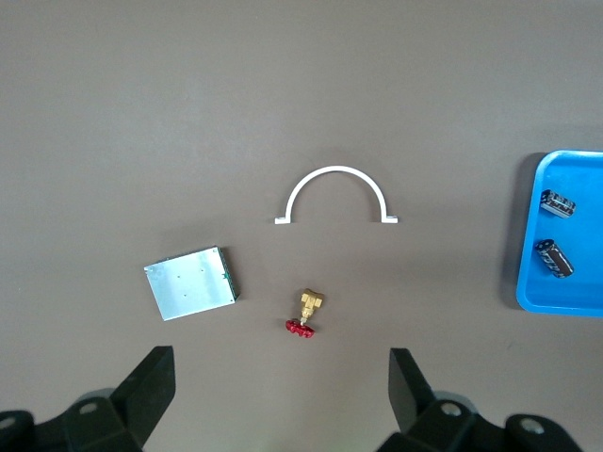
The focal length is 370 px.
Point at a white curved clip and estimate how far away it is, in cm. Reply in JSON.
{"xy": [386, 218], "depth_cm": 59.6}
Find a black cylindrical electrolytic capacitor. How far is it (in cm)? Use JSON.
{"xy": [560, 266], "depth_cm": 58.2}
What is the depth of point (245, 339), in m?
0.65
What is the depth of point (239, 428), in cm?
68.4
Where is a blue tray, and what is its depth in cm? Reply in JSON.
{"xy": [572, 173], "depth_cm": 58.5}
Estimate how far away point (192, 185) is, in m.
0.61
